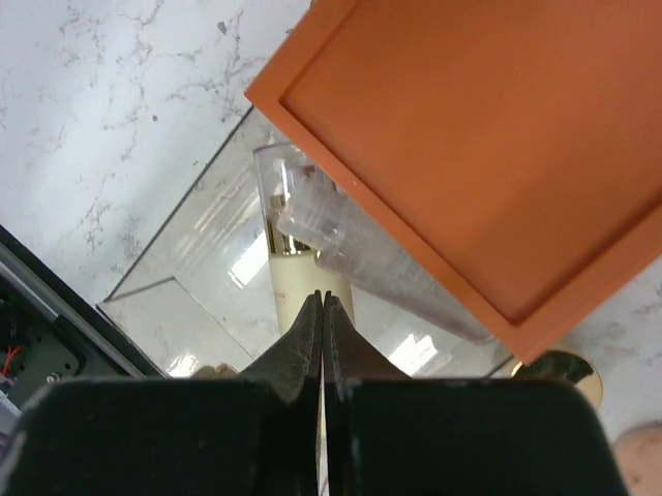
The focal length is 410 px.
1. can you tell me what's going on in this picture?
a dark gripper is reaching down over a clear plastic bin on a white marbled surface. inside the bin there's a cream tube with a gold band and a see-through cylindrical piece. a flat orange panel with a raised rim covers one corner of the bin.
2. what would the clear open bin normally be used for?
it's for holding and organizing small items.
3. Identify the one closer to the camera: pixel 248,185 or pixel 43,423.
pixel 43,423
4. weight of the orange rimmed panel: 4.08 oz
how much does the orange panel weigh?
4.08 oz
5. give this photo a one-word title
reaching
